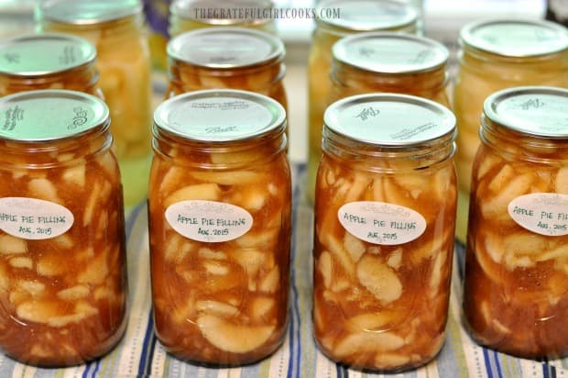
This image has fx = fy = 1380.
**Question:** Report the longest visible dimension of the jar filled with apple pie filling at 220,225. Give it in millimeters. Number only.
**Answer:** 187

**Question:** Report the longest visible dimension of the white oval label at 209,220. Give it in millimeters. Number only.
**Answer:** 58

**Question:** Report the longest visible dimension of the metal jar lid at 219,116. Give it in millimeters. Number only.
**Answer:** 91

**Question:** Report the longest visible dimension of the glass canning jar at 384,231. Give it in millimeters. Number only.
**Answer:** 188

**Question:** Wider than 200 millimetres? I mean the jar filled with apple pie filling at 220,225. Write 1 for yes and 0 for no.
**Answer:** 0

